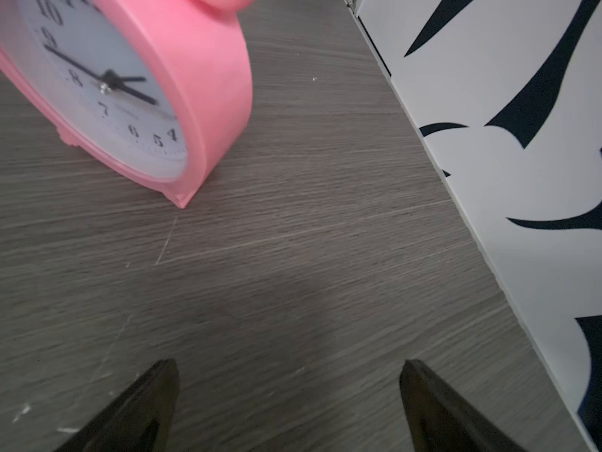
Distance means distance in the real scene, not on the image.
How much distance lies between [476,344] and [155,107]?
0.236m

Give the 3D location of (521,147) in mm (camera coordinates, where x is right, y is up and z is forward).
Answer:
(214, 72, 249)

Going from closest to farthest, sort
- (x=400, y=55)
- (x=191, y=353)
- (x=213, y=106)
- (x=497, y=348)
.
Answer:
1. (x=213, y=106)
2. (x=191, y=353)
3. (x=497, y=348)
4. (x=400, y=55)

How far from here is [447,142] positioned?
12.07 inches

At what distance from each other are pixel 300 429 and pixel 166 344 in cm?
7.5

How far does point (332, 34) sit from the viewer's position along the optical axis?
30.0cm

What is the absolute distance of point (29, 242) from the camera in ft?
0.392

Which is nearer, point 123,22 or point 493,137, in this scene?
point 123,22

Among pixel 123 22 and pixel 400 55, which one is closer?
pixel 123 22

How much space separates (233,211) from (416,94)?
0.307 metres

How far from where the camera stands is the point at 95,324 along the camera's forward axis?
0.115 m

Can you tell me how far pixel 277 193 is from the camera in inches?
6.78

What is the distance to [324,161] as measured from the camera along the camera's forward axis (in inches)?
7.94

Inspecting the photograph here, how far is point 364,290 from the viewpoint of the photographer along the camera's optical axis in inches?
6.48

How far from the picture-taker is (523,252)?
25.4 centimetres

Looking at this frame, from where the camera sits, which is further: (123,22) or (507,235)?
(507,235)

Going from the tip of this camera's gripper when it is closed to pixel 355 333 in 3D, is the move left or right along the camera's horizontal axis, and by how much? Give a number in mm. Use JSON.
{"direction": "right", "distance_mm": 33}

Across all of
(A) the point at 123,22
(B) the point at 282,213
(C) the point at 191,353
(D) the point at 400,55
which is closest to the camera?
(A) the point at 123,22

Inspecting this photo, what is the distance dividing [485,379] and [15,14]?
30.0cm

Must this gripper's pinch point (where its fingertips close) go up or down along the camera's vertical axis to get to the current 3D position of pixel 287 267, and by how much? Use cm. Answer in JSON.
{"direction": "up", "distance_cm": 2.7}

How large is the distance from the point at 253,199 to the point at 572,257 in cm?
28.5

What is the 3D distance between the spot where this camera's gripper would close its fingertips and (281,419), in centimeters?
4.6

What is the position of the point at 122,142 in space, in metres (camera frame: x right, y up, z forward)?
(-0.090, 0.039, 0.125)

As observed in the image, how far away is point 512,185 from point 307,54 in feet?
0.796

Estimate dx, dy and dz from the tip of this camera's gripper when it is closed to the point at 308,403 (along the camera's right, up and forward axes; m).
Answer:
(0.004, -0.033, 0.033)

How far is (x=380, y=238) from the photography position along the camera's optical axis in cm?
18.8

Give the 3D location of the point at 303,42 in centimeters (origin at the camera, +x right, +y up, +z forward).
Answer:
(0.2, 18.0, 26.8)
